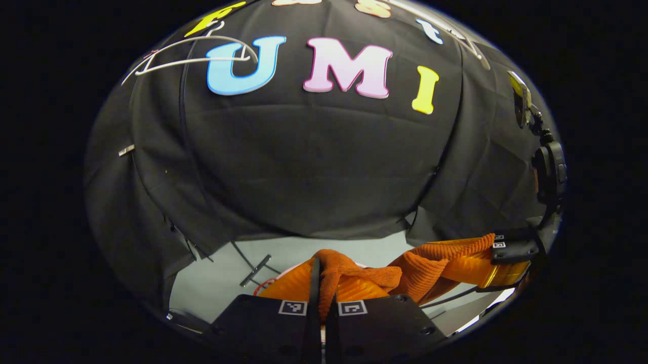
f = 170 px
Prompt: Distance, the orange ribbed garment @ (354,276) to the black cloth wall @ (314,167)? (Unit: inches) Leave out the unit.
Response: 23.8

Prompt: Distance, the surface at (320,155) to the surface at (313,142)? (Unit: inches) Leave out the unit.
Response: 2.8

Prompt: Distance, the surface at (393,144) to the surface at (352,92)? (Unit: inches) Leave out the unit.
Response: 12.7

